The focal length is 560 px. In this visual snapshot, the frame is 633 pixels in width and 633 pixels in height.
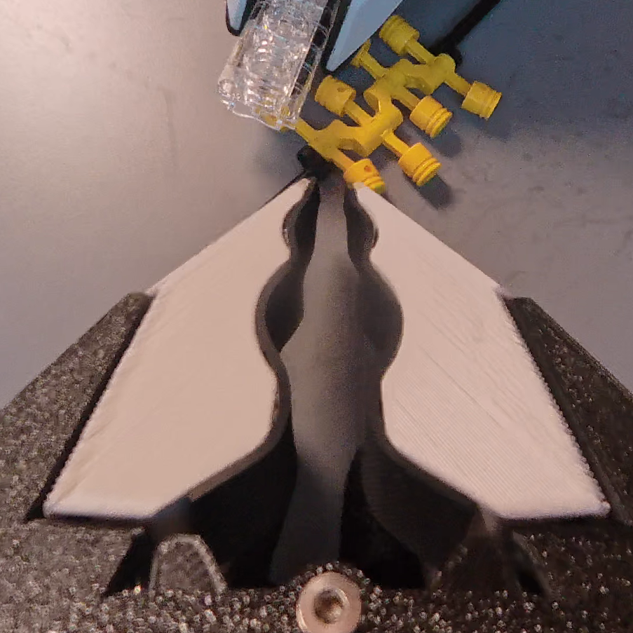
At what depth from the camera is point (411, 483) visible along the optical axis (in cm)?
7.2

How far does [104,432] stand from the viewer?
7.7cm

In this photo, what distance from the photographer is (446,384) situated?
0.267ft

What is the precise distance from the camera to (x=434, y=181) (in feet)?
0.560

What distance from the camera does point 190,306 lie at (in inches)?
3.79
